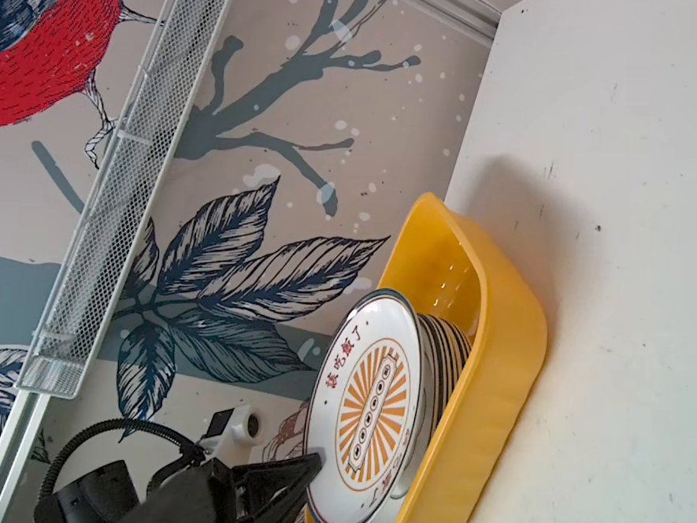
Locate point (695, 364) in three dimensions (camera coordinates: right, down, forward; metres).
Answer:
(0.189, 0.054, 0.262)

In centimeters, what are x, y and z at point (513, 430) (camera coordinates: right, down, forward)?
(13.1, 12.2, 41.1)

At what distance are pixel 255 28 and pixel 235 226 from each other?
23.2 cm

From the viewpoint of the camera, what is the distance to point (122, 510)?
51.4 centimetres

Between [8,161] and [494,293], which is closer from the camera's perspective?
[494,293]

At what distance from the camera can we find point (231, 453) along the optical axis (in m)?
0.572

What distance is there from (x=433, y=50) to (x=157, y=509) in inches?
27.99

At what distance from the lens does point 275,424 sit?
2.492ft

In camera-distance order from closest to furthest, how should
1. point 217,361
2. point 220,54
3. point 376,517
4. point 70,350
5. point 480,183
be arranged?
point 376,517
point 480,183
point 70,350
point 220,54
point 217,361

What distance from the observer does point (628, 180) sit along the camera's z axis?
0.342 m

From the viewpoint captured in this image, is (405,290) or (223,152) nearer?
(405,290)

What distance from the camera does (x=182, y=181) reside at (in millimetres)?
693

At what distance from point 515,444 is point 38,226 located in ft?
1.832

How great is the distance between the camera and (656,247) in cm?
30.4

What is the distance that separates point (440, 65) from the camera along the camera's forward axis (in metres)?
0.720

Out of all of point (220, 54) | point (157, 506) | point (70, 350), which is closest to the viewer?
point (157, 506)

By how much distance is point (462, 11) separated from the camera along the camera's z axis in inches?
27.17

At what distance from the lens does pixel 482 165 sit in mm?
591

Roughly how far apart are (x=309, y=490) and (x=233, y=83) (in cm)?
44.2

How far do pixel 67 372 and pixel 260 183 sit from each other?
0.266 metres

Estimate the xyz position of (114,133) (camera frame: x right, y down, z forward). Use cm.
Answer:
(-24.0, -13.3, 62.9)

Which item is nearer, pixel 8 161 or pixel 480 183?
pixel 480 183

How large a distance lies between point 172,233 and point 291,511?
347 millimetres
